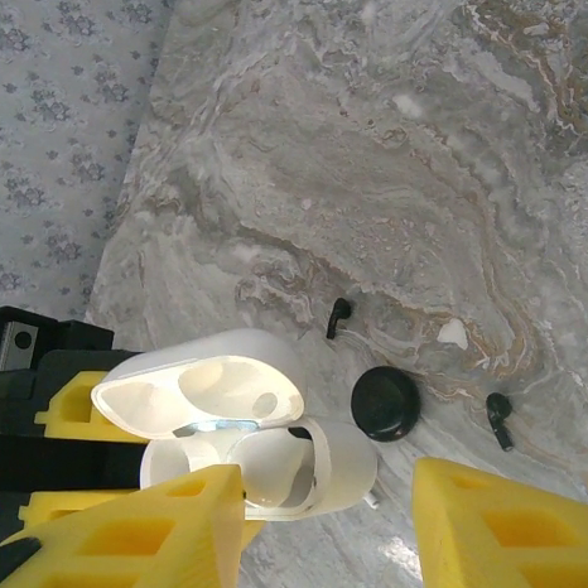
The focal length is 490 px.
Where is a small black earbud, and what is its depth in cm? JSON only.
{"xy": [500, 408], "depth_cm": 28.0}
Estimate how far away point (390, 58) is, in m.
0.393
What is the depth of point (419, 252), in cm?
34.4
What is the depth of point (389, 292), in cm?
35.4
